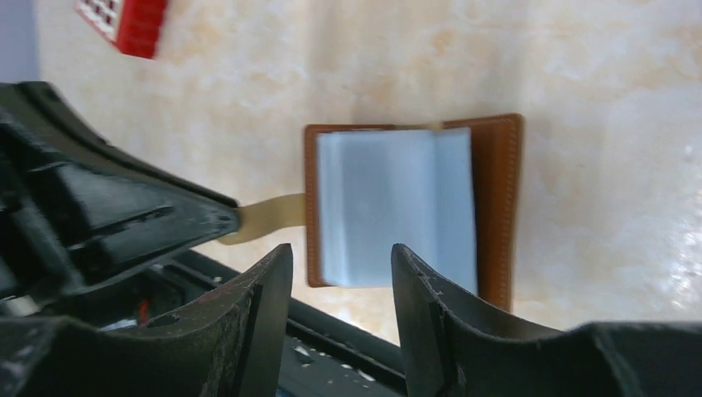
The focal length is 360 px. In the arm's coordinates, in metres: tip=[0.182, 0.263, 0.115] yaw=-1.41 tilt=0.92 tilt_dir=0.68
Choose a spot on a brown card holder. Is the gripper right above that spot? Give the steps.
Brown card holder: pixel (496, 131)
Spot straight below the gripper: (413, 224)
Error right in the image ≈ 0.041 m
Error up in the image ≈ 0.054 m
Image right, in the arm's axes = (cos(yaw), sin(yaw)) = (cos(-1.41), sin(-1.41)) = (0.160, -0.987)
Image up, in the arm's axes = (-sin(yaw), cos(yaw)) = (0.987, 0.160)
Move = error right * image right + error up * image up = 0.041 * (0.160, -0.987) + 0.054 * (0.987, 0.160) = (0.060, -0.032) m
New position = tip + move = (0.182, 0.263) + (0.060, -0.032) = (0.242, 0.231) m
Distance to move = sqrt(0.060^2 + (-0.032)^2) = 0.068 m
Lined up (within 0.02 m)? 0.068 >= 0.02, so no
